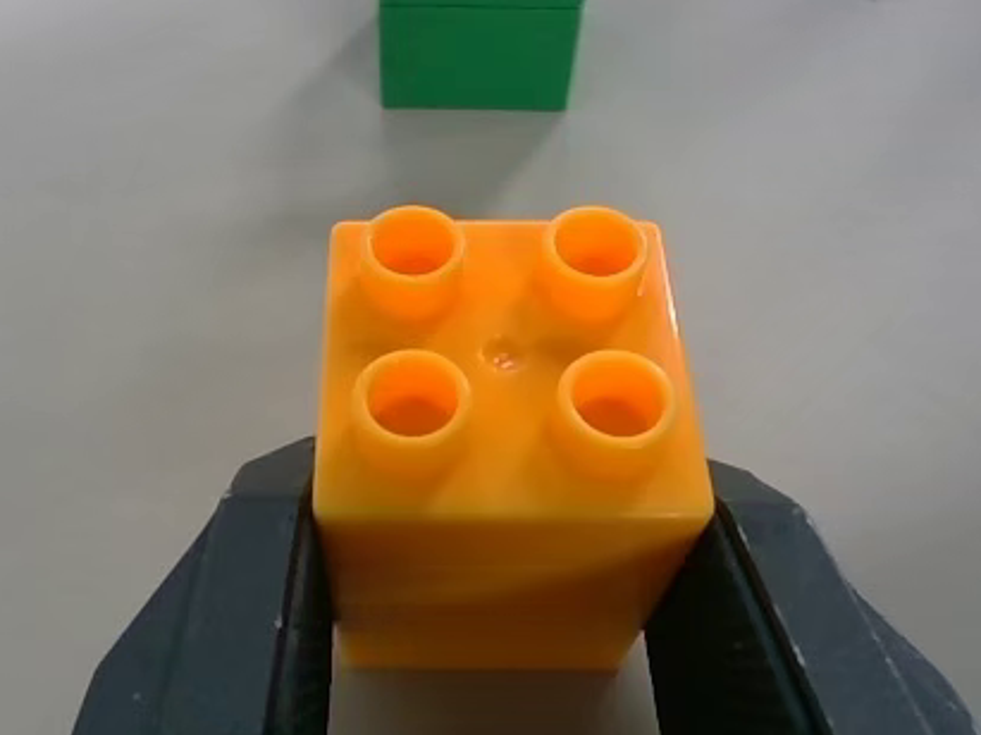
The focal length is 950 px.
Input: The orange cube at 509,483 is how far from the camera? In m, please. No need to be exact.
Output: The camera is 0.08 m from the orange cube at 509,483.
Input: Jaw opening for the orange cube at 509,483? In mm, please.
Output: I'd estimate 32 mm.
